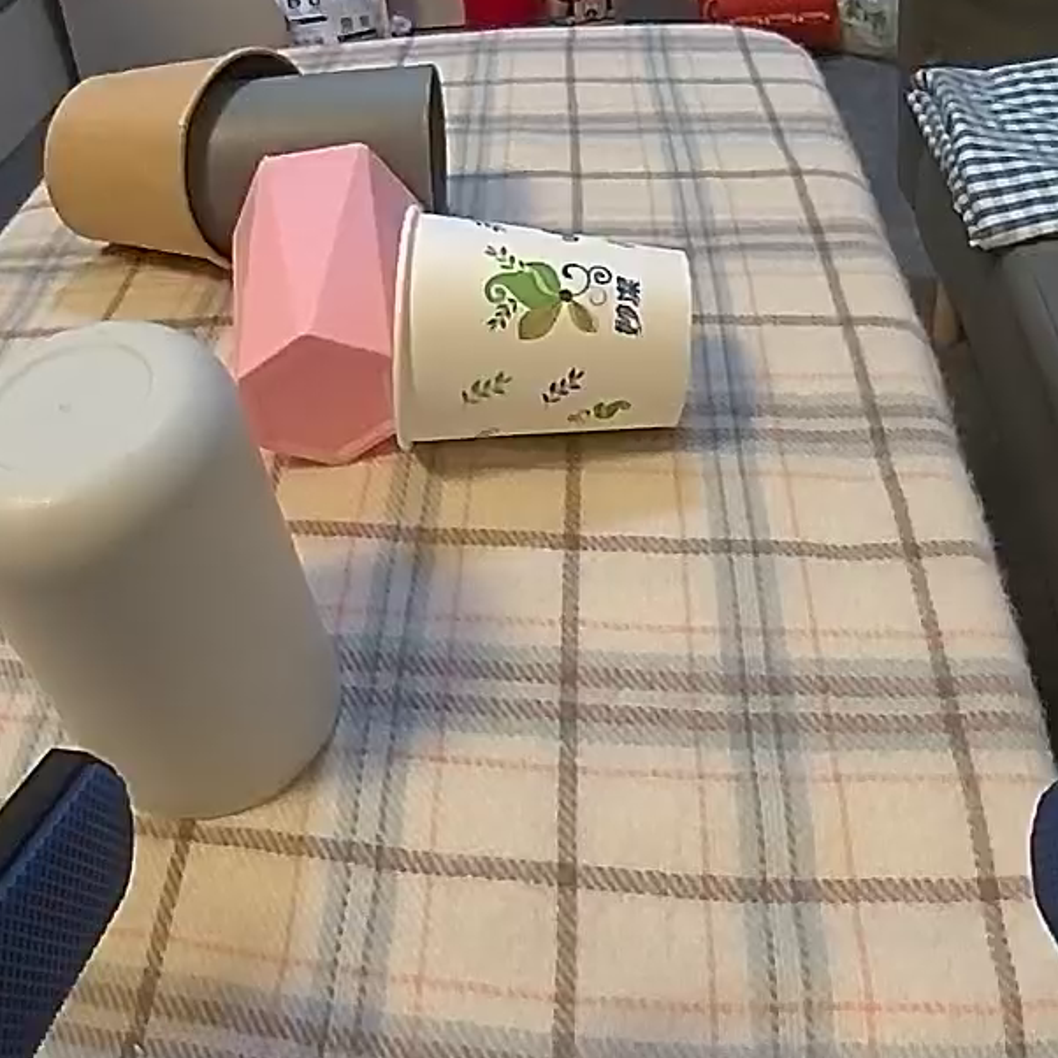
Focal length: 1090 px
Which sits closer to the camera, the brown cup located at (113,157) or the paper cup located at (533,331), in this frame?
paper cup
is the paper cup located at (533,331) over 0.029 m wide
Yes
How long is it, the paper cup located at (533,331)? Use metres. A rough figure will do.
0.08
